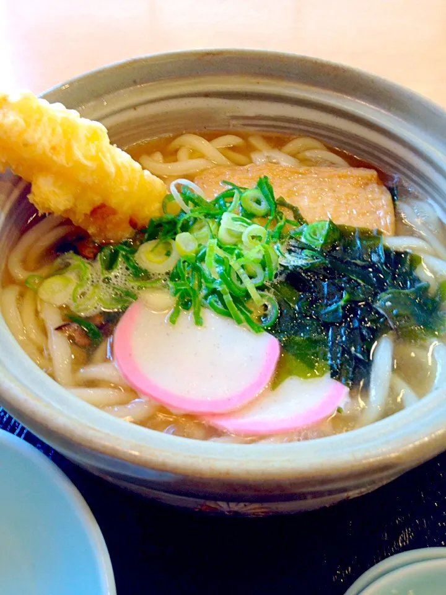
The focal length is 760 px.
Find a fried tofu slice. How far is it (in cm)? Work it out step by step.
Location: (316, 193)
Edges: (196, 176), (393, 206)
Apparent size = √((393 - 196)² + (206 - 176)²) = 199 px
Actual size ≈ 7.8 cm
Depth = focal length × actual size / apparent size = 760 × 7.8 / 199 = 29.8 cm
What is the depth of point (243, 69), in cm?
30.0
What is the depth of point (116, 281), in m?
0.269
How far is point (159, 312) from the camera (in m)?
0.260
